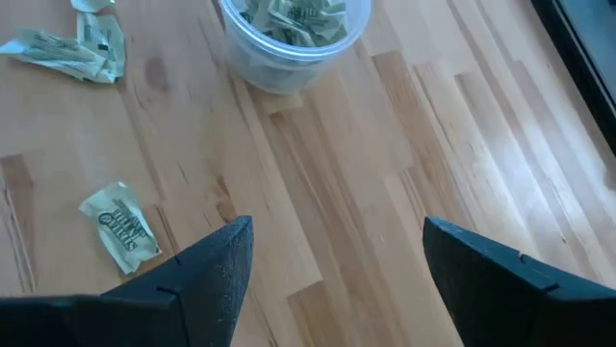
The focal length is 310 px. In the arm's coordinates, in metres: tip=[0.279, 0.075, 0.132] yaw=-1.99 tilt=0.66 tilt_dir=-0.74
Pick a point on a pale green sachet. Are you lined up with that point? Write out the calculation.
Pale green sachet: pixel (110, 207)
Spot straight below the gripper: (281, 245)
Error right in the image ≈ -0.123 m
Error up in the image ≈ 0.023 m
Image right, in the arm's axes = (cos(yaw), sin(yaw)) = (cos(-1.99), sin(-1.99)) = (-0.407, -0.913)
Image up, in the arm's axes = (-sin(yaw), cos(yaw)) = (0.913, -0.407)
Move = error right × image right + error up × image up = -0.123 × (-0.407, -0.913) + 0.023 × (0.913, -0.407) = (0.071, 0.103) m
Target = tip + move = (0.279, 0.075) + (0.071, 0.103) = (0.350, 0.178) m
Length of the move = √(0.071² + 0.103²) = 0.125 m
Lined up (within 0.02 m)? 0.125 ≥ 0.02, so no
